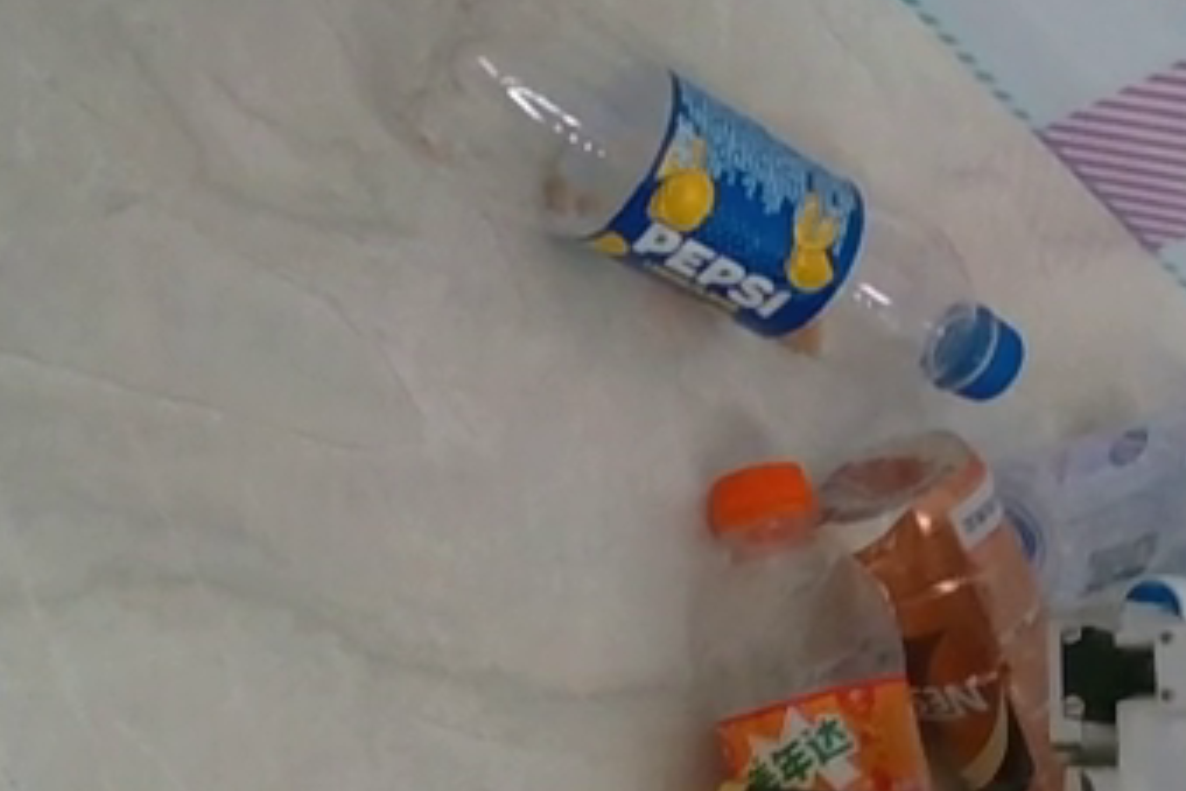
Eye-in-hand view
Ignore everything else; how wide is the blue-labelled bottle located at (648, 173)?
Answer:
I'd estimate 0.054 m.
